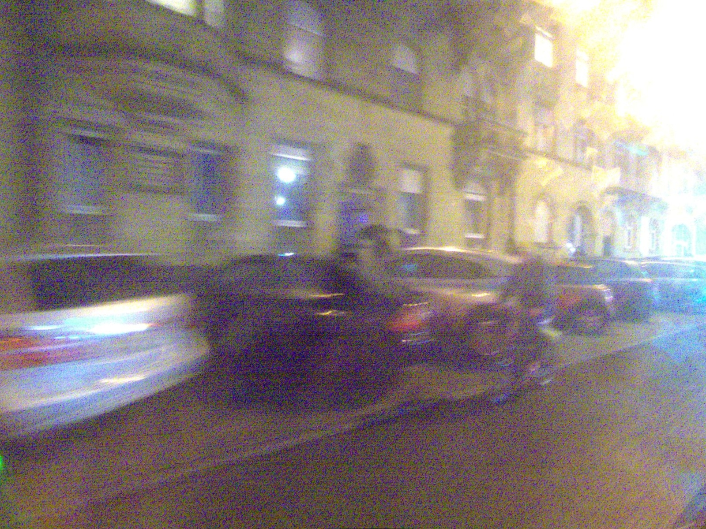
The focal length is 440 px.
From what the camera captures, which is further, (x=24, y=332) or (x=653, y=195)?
(x=653, y=195)

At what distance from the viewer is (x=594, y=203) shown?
2071 centimetres

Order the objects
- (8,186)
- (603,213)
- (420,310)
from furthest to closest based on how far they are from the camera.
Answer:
1. (603,213)
2. (8,186)
3. (420,310)

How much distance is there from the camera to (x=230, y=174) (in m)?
10.3

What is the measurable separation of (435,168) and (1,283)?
12.7 metres

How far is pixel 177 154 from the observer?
9582mm

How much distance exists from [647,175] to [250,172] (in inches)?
946

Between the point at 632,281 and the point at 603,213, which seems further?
the point at 603,213

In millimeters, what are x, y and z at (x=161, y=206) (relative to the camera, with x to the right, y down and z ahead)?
(-3991, -1175, 9345)

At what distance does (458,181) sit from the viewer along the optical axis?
14.8 m

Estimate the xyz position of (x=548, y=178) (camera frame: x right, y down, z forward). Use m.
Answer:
(8.30, -3.51, 18.20)

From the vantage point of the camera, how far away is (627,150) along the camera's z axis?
76.7 ft

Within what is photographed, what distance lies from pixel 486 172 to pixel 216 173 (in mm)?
9653

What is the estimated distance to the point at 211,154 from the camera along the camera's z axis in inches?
415

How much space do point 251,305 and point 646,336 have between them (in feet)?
25.8

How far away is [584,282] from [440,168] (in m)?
6.83

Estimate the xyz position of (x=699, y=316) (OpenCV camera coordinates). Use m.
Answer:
(9.26, 1.34, 11.30)

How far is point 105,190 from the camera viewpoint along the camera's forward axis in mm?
9013

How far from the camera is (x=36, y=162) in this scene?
8.08m

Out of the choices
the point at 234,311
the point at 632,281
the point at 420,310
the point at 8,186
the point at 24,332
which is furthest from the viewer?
the point at 632,281

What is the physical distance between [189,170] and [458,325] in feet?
21.7

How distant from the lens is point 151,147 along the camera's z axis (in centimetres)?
930

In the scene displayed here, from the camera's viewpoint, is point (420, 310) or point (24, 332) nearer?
point (24, 332)
